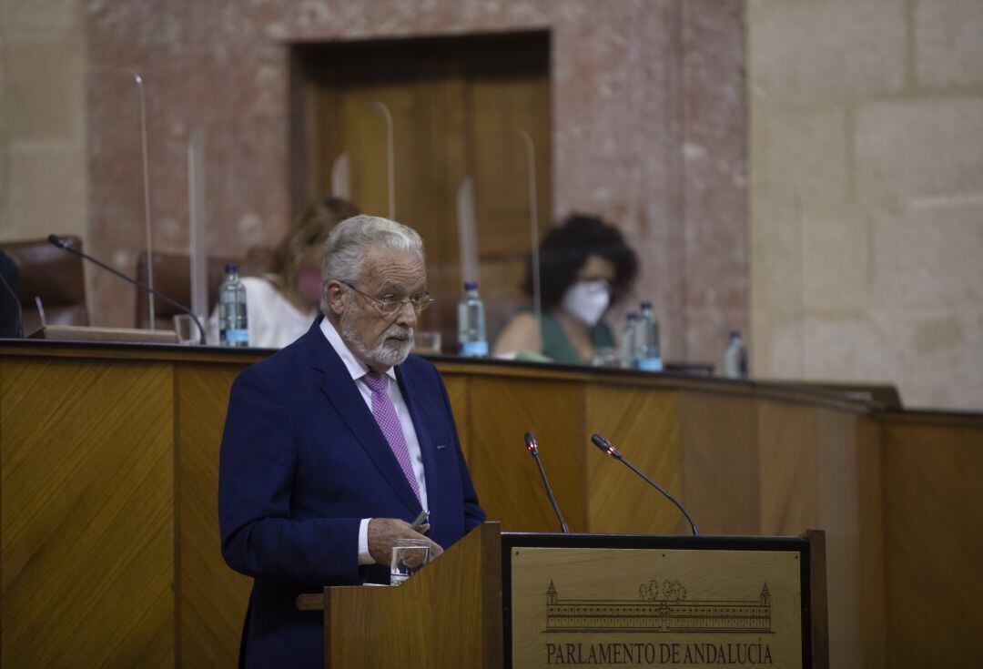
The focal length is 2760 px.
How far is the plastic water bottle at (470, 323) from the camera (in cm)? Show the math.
Endpoints: (468, 282), (474, 357)
True size: about 28.3 cm
Size in the image = sqrt((474 - 468)^2 + (357 - 282)^2) = 75 px
Distance = focal length * true size / size in the image = 2760 * 28.3 / 75 = 1041.4 cm
